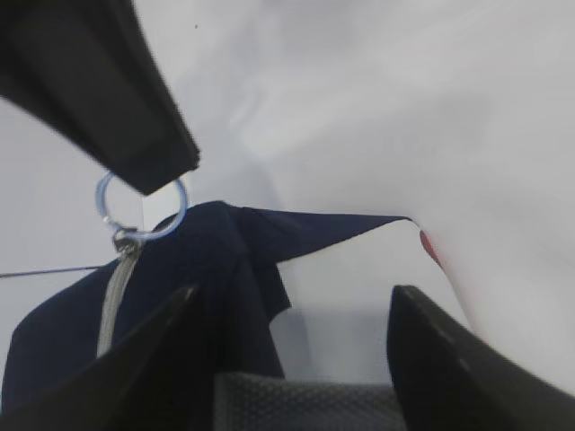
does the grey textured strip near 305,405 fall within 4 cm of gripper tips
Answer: Yes.
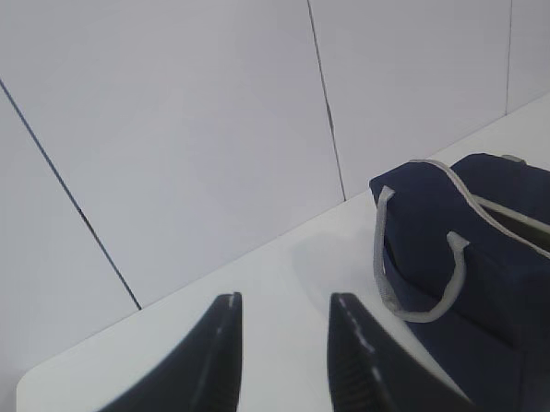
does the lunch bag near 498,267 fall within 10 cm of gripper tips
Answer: No.
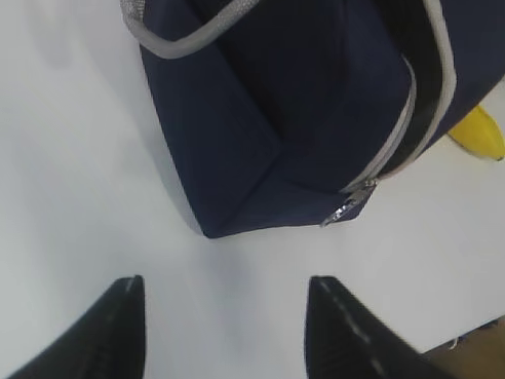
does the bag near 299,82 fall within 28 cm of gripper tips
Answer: Yes.
